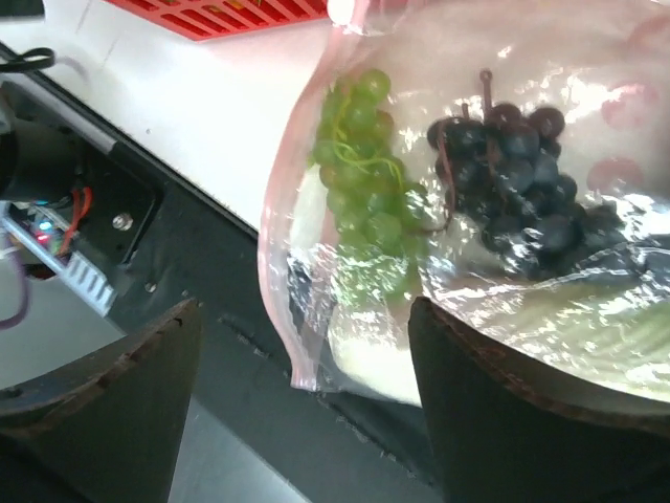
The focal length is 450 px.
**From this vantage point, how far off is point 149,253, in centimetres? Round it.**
roughly 35 centimetres

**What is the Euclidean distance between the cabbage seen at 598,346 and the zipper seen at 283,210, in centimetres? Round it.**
roughly 15 centimetres

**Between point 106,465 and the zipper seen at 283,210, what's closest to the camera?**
point 106,465

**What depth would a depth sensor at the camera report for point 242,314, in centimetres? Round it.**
roughly 33 centimetres

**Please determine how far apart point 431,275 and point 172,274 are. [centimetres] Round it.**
roughly 21 centimetres

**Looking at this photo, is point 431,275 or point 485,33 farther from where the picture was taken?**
point 485,33

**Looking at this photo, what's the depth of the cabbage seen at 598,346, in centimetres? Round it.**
roughly 20 centimetres

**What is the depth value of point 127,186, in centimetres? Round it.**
roughly 35 centimetres

